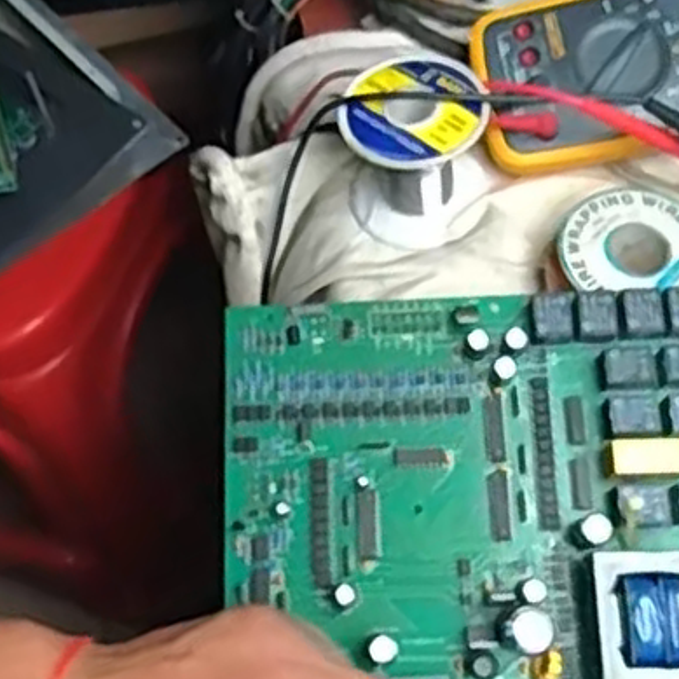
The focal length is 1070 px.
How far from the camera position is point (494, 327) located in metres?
0.44

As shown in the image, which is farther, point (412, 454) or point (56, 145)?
point (56, 145)

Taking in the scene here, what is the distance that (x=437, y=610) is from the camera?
0.42 m

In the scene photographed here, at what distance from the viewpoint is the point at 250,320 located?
45.4 cm

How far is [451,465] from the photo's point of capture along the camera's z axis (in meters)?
0.44

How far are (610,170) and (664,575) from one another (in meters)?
0.21

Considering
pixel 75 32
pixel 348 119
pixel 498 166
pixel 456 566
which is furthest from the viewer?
pixel 75 32

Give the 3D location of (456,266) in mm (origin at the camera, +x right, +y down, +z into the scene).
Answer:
(53, -34, 492)

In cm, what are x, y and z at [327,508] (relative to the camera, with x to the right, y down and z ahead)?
(-0.5, 6.8, 43.4)

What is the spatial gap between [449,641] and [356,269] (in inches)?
6.98

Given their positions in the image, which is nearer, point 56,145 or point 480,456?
point 480,456

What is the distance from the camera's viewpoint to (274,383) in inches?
17.62

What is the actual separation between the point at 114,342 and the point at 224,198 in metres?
0.32

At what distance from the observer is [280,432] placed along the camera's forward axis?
44.2 centimetres

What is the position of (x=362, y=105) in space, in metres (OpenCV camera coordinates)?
(0.010, -0.103, 0.468)

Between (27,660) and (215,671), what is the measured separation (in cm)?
5.8

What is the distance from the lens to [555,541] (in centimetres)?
42.6

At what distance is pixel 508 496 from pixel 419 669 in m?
0.07

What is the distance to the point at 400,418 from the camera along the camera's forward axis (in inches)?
17.34

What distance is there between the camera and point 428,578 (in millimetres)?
425

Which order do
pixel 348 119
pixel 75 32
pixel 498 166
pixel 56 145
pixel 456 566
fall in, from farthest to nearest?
pixel 75 32 > pixel 56 145 > pixel 498 166 > pixel 348 119 > pixel 456 566

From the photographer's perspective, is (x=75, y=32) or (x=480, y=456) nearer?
(x=480, y=456)

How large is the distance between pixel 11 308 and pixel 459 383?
1.317ft
